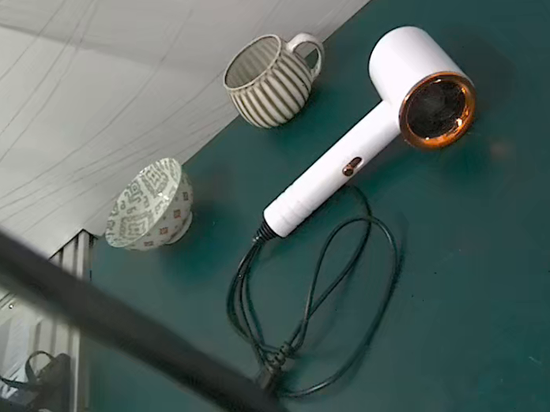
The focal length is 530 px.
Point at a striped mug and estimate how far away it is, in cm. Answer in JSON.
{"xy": [268, 79], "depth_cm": 64.3}
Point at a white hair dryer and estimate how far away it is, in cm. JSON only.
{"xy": [426, 111], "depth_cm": 51.2}
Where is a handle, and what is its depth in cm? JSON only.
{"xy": [299, 39], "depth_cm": 66.6}
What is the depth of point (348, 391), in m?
0.420
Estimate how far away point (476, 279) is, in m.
0.420
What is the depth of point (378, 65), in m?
0.542
